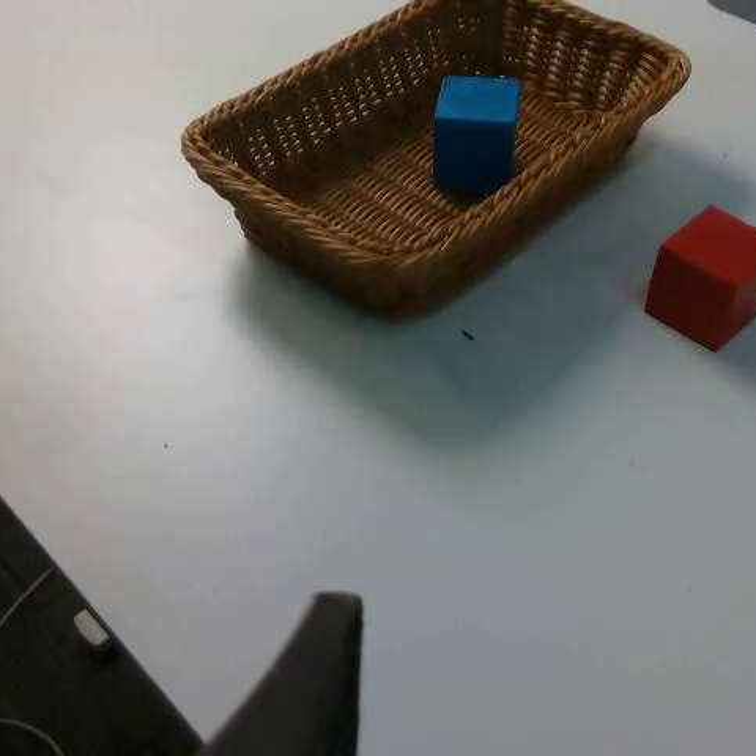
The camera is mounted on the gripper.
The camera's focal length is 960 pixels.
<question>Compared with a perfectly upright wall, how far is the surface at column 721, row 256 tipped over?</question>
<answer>About 89°.</answer>
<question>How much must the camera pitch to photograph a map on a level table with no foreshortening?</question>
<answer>About 43°.</answer>
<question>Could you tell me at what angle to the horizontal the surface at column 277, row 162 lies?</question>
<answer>About 70°.</answer>
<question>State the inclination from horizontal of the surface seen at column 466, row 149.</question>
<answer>About 89°.</answer>
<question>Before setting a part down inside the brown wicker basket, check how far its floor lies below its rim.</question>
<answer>About 6 cm.</answer>
